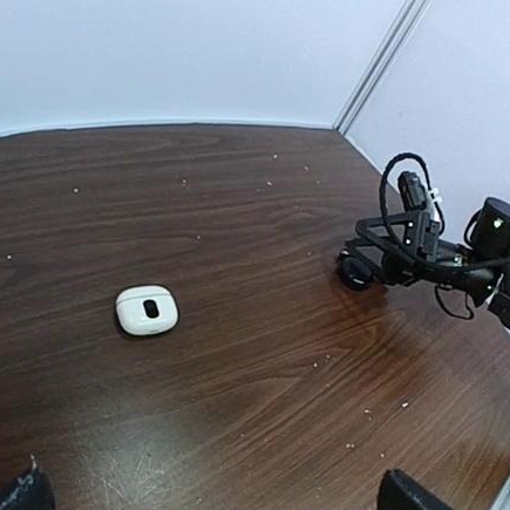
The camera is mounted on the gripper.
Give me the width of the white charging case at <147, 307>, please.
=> About 5.3 cm
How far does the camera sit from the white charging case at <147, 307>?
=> About 34.2 cm
